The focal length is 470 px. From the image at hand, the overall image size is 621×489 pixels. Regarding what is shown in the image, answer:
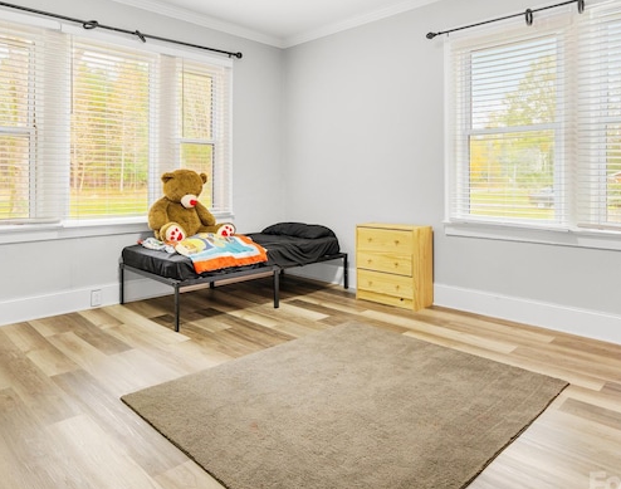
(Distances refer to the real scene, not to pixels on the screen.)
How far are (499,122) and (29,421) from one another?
3.58 meters

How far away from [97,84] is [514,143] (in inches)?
134

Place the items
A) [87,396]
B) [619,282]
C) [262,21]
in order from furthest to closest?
[262,21], [619,282], [87,396]

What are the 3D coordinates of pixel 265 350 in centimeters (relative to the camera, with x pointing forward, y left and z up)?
(305, 29, -68)

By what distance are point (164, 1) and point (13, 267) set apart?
2.58 metres

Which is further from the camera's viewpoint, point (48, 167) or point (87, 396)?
point (48, 167)

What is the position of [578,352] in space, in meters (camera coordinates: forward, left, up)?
(2.95, -1.69, -0.68)

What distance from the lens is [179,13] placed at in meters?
4.31

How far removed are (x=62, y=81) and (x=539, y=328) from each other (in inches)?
162

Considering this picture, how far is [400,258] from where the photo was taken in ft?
13.0

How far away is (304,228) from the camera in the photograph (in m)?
4.88

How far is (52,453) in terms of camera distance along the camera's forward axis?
189 centimetres

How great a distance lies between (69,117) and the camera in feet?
12.4

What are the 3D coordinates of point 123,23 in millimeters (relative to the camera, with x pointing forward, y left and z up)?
(3987, 1602, 1902)

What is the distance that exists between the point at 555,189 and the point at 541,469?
87.7 inches

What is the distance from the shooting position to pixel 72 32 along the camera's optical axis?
3.69 meters

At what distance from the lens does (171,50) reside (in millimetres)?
4291

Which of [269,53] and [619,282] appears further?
[269,53]

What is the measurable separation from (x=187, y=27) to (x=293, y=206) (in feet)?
6.98

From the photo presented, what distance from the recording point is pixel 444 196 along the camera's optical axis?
3973 millimetres

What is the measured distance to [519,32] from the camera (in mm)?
3457

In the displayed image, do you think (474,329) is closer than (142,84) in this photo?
Yes

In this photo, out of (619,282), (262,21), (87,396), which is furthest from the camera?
(262,21)
